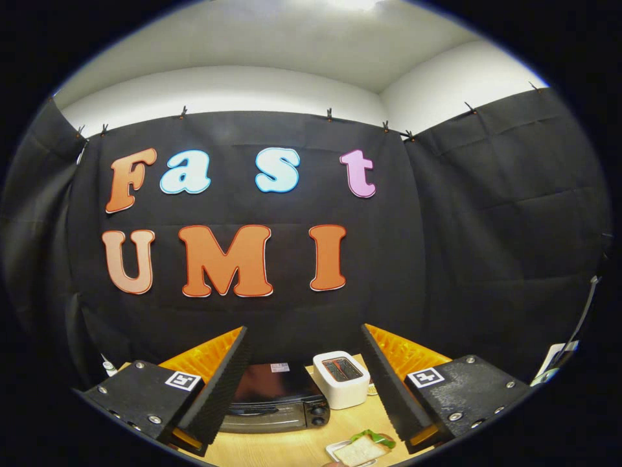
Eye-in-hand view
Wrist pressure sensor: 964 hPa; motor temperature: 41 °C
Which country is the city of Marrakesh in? Morocco
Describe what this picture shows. A fisheye view from a gripper shows a wooden table with a white toaster, a dark appliance and a slice of bread with something green on it, in front of black curtains with large colourful letters reading "Fast UMI".
From where this photo was taken, how far away is the white pop-up toaster at pixel <341, 379> (mm)? Roughly is fine. Write numbers in words. Three hundred ninety-nine millimetres.
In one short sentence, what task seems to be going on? The gripper seems to be being used for a food task with bread and a toaster.
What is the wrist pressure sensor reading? 964 hPa
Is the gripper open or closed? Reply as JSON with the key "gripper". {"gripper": "open"}
